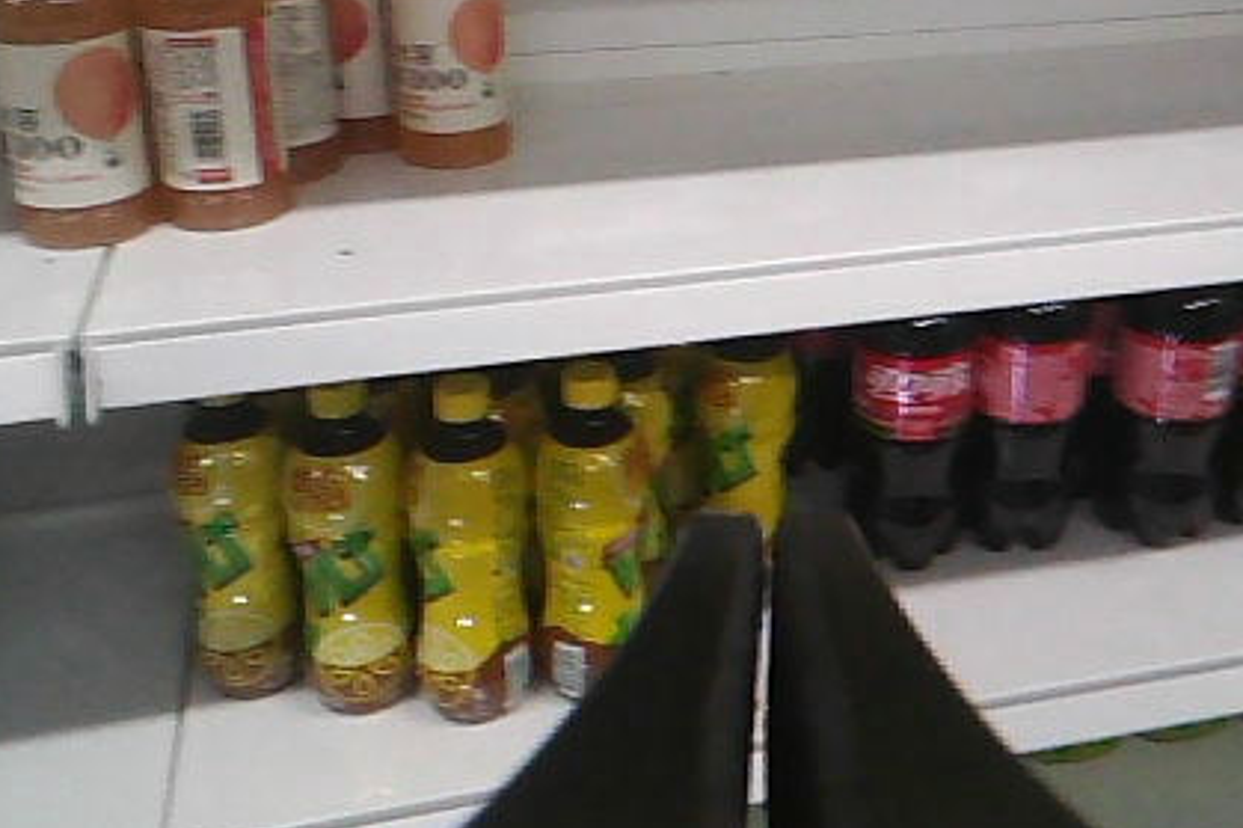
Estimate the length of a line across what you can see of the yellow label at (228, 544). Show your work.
Physical size ≈ 4.9 cm
Opposite edges: (191, 549), (282, 538)
Apparent size = √((282 − 191)² + (549 − 538)²) = 92 px
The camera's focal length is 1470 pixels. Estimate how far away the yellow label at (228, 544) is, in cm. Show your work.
Depth = focal length × physical size / apparent size = 1470 × 4.9 / 92 = 78.3 cm
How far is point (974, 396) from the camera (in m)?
0.95
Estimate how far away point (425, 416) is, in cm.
80.9
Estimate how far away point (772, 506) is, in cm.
92.7
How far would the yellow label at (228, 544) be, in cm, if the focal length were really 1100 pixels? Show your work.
Depth = focal length × physical size / apparent size = 1100 × 4.9 / 92 = 58.6 cm
